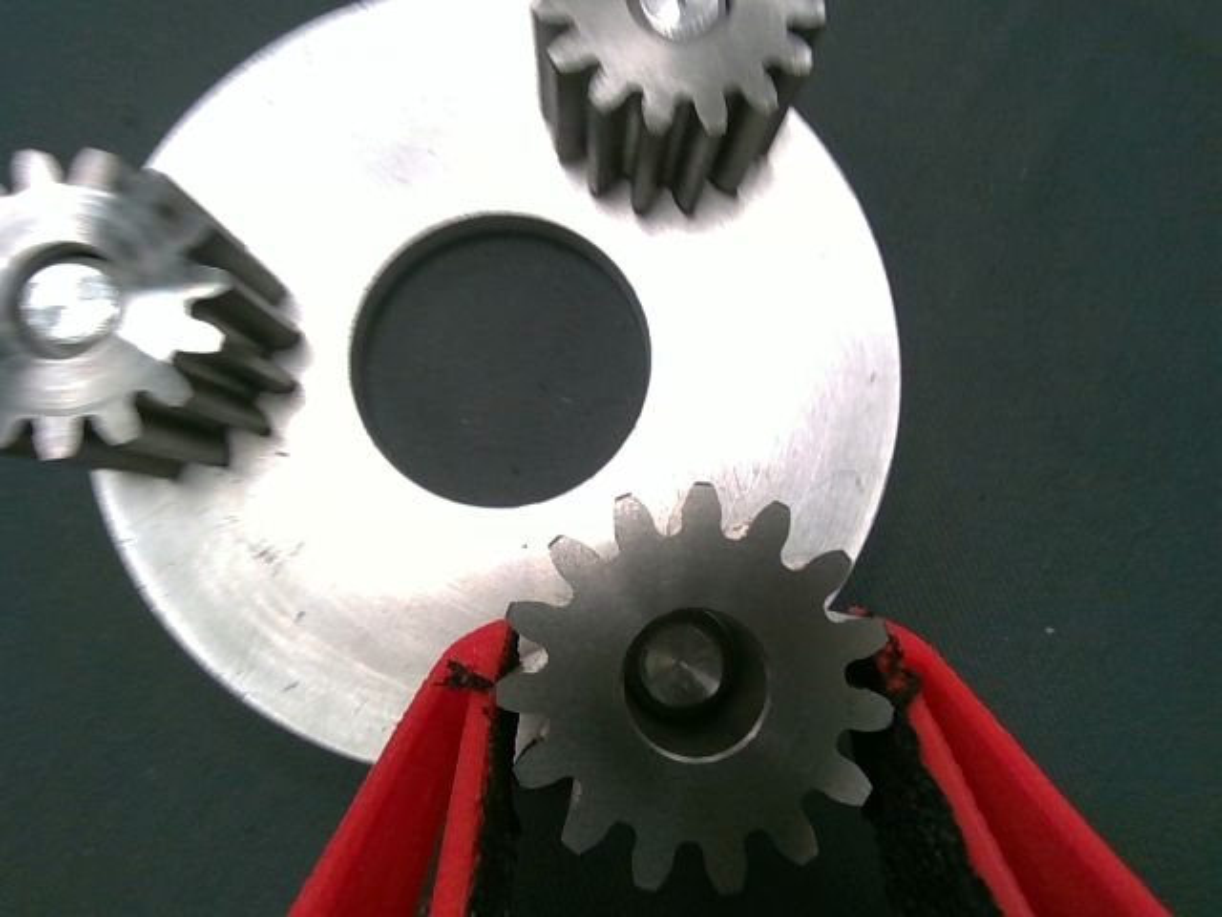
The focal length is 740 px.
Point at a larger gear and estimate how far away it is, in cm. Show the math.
Location: (694, 696)
Opposite edges: (501, 704), (844, 678)
Size in the image = √((844 − 501)² + (704 − 678)²) = 344 px
True size ≈ 3.6 cm
Distance from the camera = focal length × true size / size in the image = 740 × 3.6 / 344 = 7.7 cm
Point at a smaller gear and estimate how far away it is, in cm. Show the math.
Location: (142, 323)
Opposite edges: (148, 170), (148, 472)
Size in the image = 472 − 170 = 302 px
True size ≈ 4.3 cm
Distance from the camera = focal length × true size / size in the image = 740 × 4.3 / 302 = 10.5 cm
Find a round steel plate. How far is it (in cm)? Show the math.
Location: (312, 574)
Opposite edges: (97, 494), (842, 178)
Size in the image = √((842 − 97)² + (494 − 178)²) = 809 px
True size ≈ 13.9 cm
Distance from the camera = focal length × true size / size in the image = 740 × 13.9 / 809 = 12.7 cm
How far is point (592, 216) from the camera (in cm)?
13.0
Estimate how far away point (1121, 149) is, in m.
0.15
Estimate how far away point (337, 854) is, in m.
0.06
